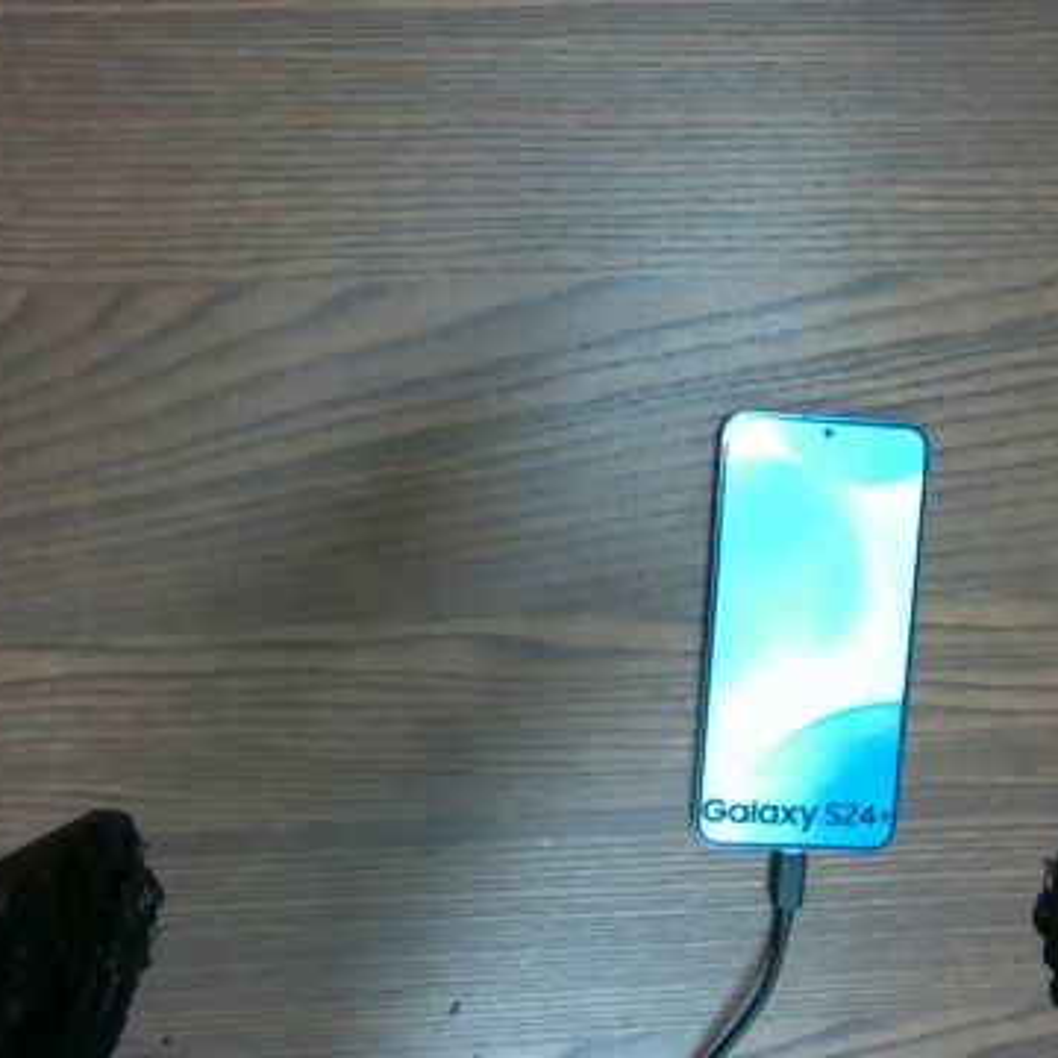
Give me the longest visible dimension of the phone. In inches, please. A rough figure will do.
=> I'd guess 6 in.
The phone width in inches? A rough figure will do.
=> About 3 in.
